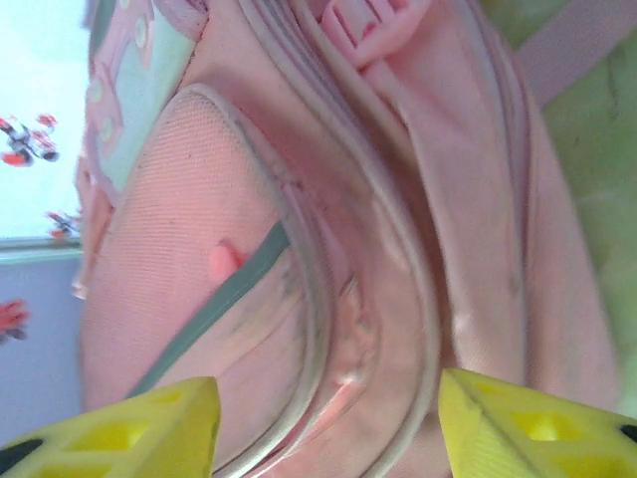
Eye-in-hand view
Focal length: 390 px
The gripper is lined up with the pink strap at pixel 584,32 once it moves 0.10 meters to the right and 0.08 meters up.
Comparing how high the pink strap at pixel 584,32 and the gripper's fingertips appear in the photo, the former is higher.
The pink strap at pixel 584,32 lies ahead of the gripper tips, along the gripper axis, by 0.09 meters.
